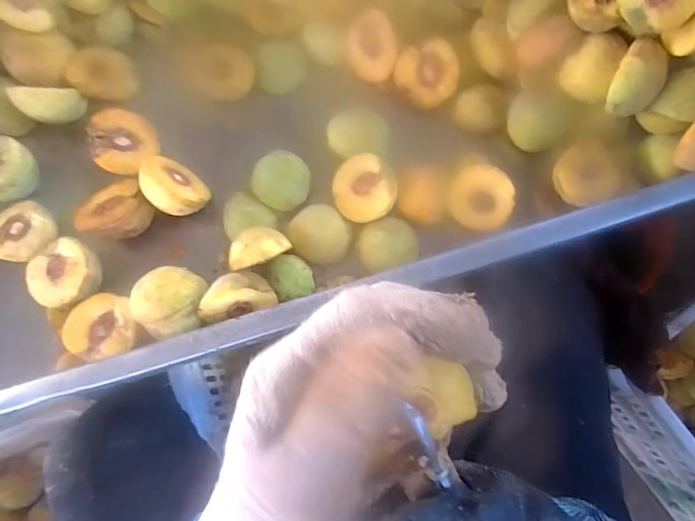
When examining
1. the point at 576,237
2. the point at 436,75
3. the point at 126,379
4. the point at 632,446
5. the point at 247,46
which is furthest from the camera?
the point at 632,446

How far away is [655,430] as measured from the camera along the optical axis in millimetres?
535

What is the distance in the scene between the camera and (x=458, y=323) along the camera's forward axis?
0.142 m

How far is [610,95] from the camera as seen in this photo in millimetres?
368

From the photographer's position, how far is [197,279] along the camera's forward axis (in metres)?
0.410

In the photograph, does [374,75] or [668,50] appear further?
[374,75]

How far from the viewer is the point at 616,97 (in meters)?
0.365

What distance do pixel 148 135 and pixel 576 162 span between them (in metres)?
0.422

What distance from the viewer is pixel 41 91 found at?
0.475 m

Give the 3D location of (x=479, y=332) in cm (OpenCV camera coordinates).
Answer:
(4.5, 2.5, 14.2)

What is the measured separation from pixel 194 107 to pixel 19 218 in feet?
0.640

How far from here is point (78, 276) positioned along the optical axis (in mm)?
428

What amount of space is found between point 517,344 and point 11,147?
0.505 m

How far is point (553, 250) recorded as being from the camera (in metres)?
0.351

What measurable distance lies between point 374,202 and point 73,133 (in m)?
0.356

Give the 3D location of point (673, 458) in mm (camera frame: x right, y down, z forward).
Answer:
(450, 273, 531)

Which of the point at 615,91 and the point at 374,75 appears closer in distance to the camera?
the point at 615,91

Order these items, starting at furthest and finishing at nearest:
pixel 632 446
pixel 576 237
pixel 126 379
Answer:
pixel 632 446 → pixel 126 379 → pixel 576 237

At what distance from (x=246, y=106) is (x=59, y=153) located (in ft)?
0.696

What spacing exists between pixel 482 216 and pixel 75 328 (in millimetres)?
379

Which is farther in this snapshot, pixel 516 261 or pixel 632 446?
pixel 632 446

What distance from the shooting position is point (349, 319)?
5.64 inches

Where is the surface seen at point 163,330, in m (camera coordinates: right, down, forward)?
(-0.151, 0.061, 0.393)
